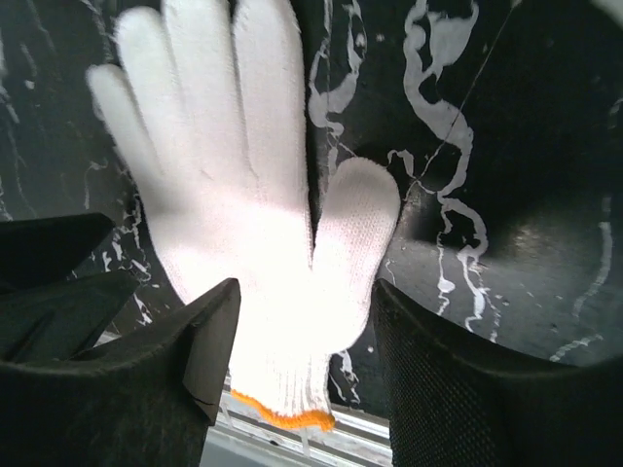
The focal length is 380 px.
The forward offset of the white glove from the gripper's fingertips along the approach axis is 71 millimetres.
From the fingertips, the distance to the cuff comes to 102 millimetres.
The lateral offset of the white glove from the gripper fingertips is 46 millimetres left.
